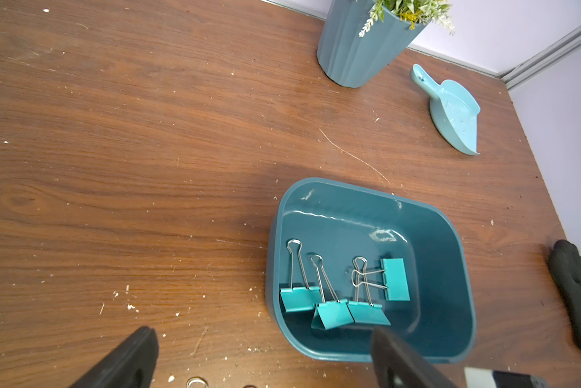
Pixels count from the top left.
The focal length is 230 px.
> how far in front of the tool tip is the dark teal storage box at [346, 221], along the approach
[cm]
21.1
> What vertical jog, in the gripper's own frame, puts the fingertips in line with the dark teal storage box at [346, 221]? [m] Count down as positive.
0.081
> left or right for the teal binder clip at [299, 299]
right
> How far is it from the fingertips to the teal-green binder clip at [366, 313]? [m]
0.238
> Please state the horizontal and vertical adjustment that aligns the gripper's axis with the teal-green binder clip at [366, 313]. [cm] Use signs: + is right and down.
(13.0, 15.3)
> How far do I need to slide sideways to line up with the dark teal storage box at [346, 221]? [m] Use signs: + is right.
0.122
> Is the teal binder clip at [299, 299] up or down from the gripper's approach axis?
down
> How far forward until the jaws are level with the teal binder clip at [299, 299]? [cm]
12.2
